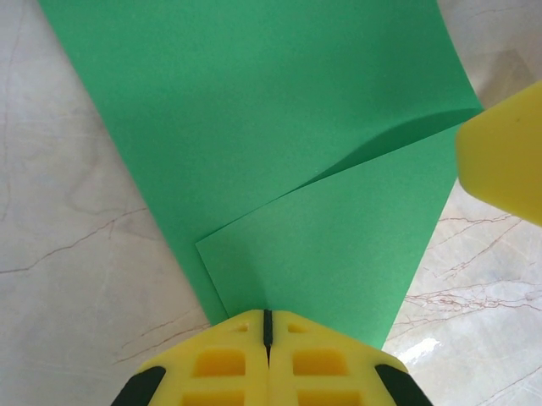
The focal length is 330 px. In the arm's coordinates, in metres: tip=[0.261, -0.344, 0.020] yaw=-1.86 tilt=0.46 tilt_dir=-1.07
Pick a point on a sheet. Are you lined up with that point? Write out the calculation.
Sheet: pixel (253, 127)
Where the gripper would land: (265, 325)
Error right in the picture ≈ -0.004 m
Error up in the picture ≈ 0.055 m
Picture right, in the arm's axes = (cos(yaw), sin(yaw)) = (cos(-1.86), sin(-1.86)) = (-0.285, -0.958)
Picture up, in the arm's axes = (-sin(yaw), cos(yaw)) = (0.958, -0.285)
Move = error right * picture right + error up * picture up = -0.004 * (-0.285, -0.958) + 0.055 * (0.958, -0.285) = (0.054, -0.012) m
Goal = tip + move = (0.261, -0.344) + (0.054, -0.012) = (0.315, -0.356) m
Distance to move = sqrt(0.054^2 + (-0.012)^2) = 0.055 m
Lined up (within 0.02 m)? 0.055 >= 0.02, so no
